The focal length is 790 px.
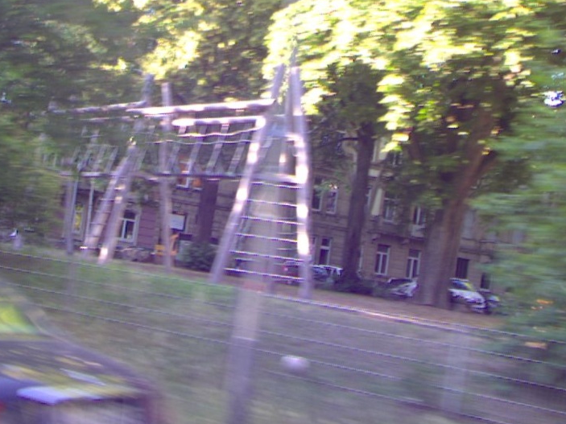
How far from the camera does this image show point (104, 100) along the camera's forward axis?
844cm

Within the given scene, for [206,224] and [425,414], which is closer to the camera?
[425,414]

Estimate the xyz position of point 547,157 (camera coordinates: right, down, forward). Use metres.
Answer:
(2.75, -0.54, 8.57)

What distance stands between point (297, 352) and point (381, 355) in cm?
154

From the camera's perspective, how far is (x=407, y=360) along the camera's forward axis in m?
9.46

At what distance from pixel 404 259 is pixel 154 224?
19.0m

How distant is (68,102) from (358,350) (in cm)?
443

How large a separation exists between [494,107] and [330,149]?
12.5 metres

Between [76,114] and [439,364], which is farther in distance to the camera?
[439,364]

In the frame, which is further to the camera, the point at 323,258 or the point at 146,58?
the point at 323,258

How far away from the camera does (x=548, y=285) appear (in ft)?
28.4

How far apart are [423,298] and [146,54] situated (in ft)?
52.5

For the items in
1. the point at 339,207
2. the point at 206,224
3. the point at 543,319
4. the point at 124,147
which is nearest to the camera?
the point at 543,319

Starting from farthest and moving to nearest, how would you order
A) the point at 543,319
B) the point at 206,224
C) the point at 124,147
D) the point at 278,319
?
the point at 206,224 → the point at 278,319 → the point at 124,147 → the point at 543,319

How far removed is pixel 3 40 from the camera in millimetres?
8973

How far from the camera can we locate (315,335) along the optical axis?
10135 millimetres

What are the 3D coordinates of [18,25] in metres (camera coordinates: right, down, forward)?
(-2.53, -1.72, 7.50)

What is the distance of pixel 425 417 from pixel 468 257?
2172 inches

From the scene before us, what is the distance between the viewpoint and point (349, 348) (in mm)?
9626

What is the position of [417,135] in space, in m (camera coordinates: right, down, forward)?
(3.88, -2.14, 23.73)

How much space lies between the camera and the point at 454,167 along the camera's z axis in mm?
23602

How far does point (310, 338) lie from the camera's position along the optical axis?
33.0 feet

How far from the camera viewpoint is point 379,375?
8833mm
